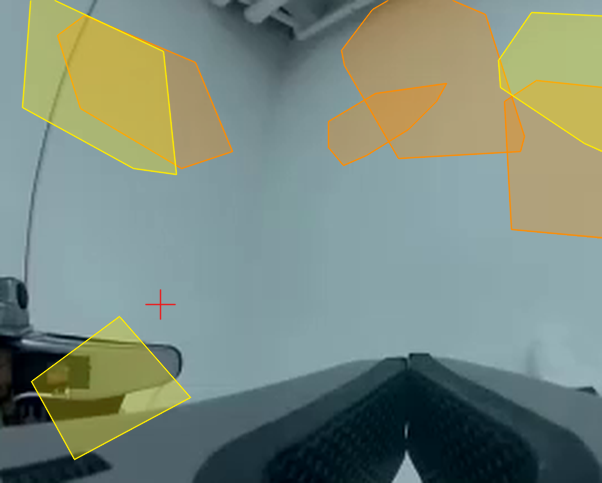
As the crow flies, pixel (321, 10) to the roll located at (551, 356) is 1710 mm.
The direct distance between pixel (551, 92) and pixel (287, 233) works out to 953 mm.
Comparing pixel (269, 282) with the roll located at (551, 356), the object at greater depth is pixel (269, 282).
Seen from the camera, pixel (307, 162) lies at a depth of 1243 mm.
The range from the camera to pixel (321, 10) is 1454 mm.
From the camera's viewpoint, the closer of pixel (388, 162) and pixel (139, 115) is pixel (388, 162).
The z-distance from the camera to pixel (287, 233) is 1237 mm.
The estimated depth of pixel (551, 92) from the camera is 610 mm.
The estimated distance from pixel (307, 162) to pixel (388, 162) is 373 mm.
